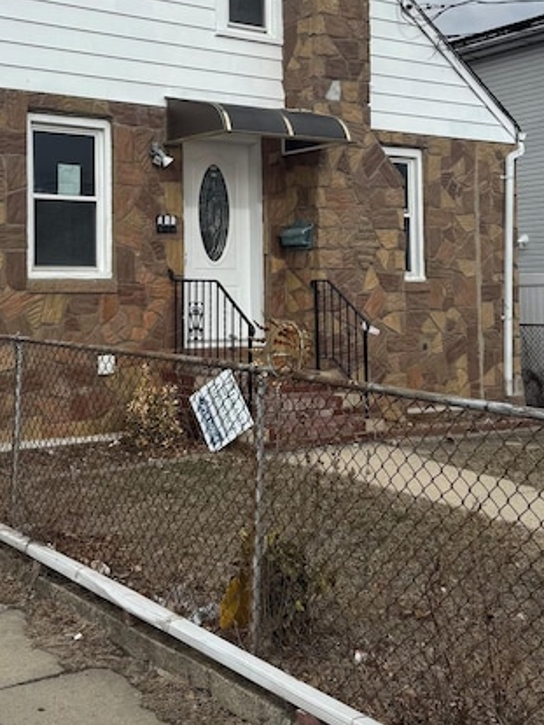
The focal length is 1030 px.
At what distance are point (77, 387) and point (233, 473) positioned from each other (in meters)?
2.16

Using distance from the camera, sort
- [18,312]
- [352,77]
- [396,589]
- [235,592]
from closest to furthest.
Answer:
[235,592] < [396,589] < [18,312] < [352,77]

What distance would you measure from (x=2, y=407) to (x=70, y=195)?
6.39 feet

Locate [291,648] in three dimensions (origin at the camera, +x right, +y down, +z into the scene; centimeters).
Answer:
(7, 108, 408)

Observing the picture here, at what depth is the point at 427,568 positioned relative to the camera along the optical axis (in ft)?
16.9

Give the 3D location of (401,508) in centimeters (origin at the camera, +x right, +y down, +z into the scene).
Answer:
(76, 85, 633)

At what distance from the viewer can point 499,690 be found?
311 cm

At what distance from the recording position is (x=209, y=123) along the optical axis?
872cm

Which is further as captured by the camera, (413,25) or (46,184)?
(413,25)

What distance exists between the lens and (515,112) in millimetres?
18785

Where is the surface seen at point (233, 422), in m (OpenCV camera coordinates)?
(-0.19, 0.29, 5.06)

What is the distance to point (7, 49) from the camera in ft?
26.9

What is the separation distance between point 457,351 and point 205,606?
7469mm

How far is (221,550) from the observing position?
548 centimetres

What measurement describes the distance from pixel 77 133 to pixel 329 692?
20.6 ft

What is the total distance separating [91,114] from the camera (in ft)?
28.7

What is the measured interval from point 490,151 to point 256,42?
347 centimetres

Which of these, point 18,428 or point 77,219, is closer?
point 18,428

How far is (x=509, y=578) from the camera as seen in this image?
529 cm

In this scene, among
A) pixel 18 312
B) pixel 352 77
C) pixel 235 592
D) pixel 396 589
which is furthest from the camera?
pixel 352 77

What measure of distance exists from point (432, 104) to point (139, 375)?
486cm

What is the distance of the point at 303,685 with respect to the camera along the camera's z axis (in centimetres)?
362

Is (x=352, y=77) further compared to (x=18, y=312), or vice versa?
(x=352, y=77)
